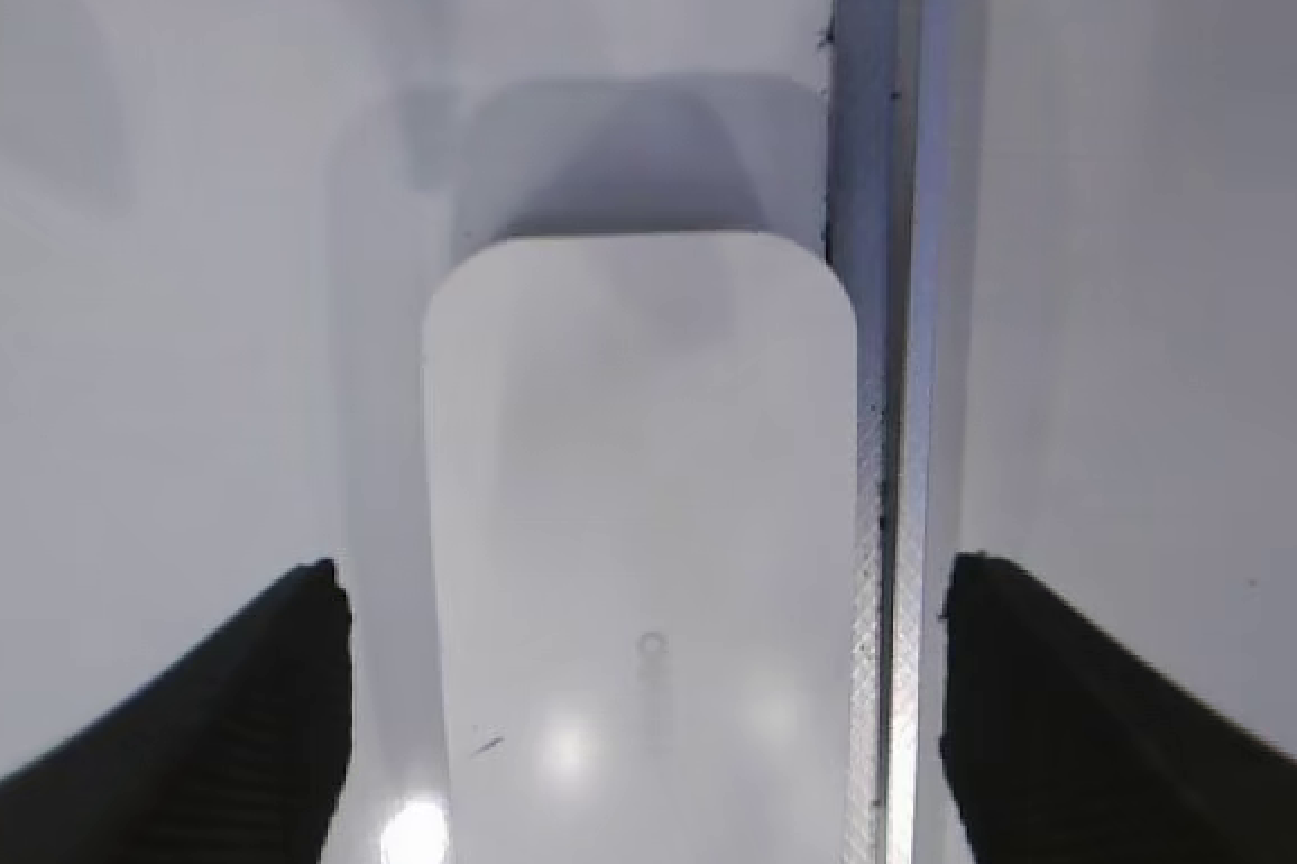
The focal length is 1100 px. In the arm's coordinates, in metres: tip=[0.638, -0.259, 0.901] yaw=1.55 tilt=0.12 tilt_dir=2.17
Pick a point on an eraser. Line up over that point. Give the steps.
Eraser: at (640, 418)
Spot straight below the gripper: (610, 461)
Gap right in the image ~ 0.004 m
Gap up in the image ~ 0.007 m
Image right, in the arm's axes = (cos(yaw), sin(yaw)) = (cos(1.55), sin(1.55)) = (0.021, 1.000)
Image up, in the arm's axes = (-sin(yaw), cos(yaw)) = (-1.000, 0.021)
Move = gap right * image right + gap up * image up = 0.004 * (0.021, 1.000) + 0.007 * (-1.000, 0.021) = (-0.007, 0.004) m
Goal = tip + move = (0.638, -0.259) + (-0.007, 0.004) = (0.631, -0.255) m
Length of the move = sqrt((-0.007)**2 + 0.004**2) = 0.008 m
Already lined up (within 0.02 m)? 0.008 < 0.02, so yes
